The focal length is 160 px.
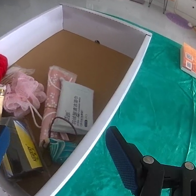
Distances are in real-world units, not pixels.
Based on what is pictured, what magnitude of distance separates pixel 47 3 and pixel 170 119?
7.149 feet

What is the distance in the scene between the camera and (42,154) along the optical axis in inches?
9.62

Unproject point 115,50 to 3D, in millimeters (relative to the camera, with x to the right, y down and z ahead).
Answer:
(58, -144, 461)

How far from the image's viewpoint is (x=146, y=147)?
0.987 feet

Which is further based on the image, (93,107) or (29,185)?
(93,107)

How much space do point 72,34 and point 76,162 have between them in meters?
0.42

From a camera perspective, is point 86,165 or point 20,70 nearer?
point 86,165

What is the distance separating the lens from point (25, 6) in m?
1.73

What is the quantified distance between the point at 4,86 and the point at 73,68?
0.637 feet

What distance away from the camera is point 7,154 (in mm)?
198

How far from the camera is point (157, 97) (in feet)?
1.25

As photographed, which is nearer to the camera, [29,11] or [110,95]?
[110,95]

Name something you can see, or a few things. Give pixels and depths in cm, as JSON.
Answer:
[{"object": "green cloth", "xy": [159, 121], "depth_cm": 34.2}, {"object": "wipes pack", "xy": [75, 107], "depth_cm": 29.4}, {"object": "pink patterned pouch", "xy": [56, 88], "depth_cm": 30.3}, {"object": "yellow-black packet", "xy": [22, 151], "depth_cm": 20.7}]

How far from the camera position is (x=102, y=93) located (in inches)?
14.11

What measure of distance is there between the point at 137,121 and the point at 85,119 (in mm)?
118

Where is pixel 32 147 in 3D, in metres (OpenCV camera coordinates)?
(-0.105, 0.085, 0.231)

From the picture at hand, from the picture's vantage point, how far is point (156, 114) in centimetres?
35.1

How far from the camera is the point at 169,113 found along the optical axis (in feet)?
1.18
